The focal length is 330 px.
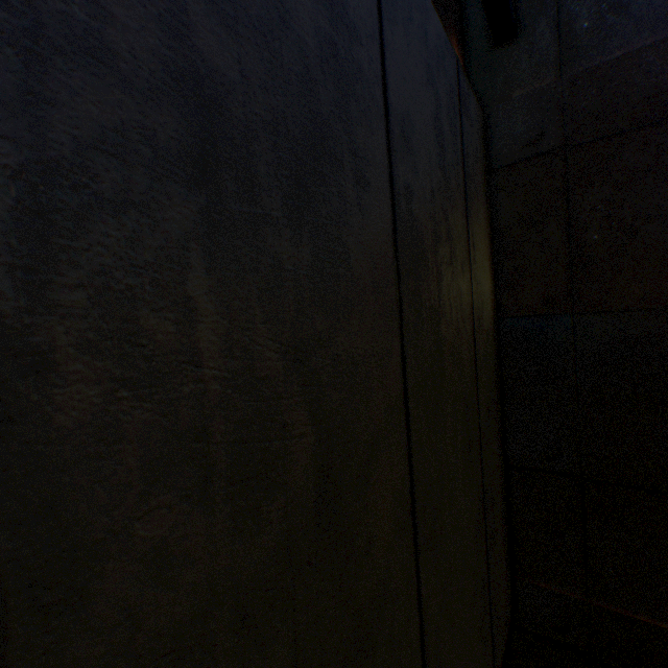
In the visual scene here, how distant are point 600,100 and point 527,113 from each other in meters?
0.37

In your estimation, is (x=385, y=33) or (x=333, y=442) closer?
(x=333, y=442)

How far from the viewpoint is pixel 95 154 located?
14.7 inches

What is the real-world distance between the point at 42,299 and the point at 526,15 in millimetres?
3037

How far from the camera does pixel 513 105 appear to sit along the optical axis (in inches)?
85.5

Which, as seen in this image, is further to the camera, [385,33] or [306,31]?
[385,33]

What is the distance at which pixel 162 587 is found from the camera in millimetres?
414

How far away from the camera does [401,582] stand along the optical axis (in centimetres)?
96

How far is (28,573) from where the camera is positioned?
1.03 feet

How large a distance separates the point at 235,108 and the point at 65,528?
605 millimetres

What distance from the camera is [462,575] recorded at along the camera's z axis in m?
1.45

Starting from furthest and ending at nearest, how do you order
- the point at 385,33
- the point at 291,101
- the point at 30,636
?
the point at 385,33
the point at 291,101
the point at 30,636

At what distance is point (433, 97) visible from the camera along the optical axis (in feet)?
4.55

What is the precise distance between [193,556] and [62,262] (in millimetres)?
398

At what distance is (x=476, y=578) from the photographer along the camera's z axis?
64.3 inches

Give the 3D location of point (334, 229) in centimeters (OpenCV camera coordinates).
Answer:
(0, -24, 75)

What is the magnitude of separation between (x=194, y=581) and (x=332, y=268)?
589 mm

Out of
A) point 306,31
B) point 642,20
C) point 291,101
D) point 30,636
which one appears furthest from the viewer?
point 642,20

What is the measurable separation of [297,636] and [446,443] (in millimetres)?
901

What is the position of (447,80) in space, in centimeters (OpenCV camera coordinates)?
(53, -119, 157)

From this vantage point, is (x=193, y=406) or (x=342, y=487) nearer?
(x=193, y=406)

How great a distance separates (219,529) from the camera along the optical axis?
1.58 feet

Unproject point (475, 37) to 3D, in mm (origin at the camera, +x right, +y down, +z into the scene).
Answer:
(961, -2018, 2270)
